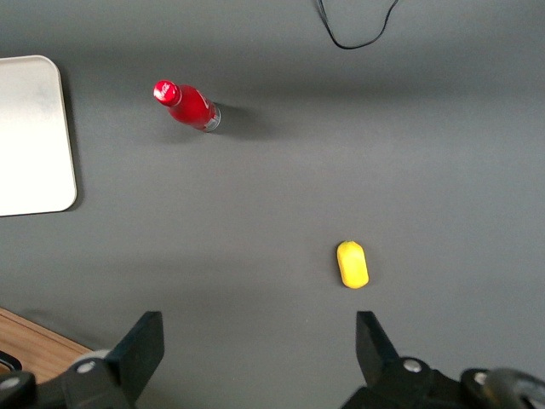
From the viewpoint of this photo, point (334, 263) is 603 mm away.
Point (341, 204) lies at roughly 588 mm from the camera.
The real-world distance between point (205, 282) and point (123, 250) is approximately 154 mm.
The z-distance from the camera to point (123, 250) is 600 mm.
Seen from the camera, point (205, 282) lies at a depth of 609 mm.
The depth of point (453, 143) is 576 mm.
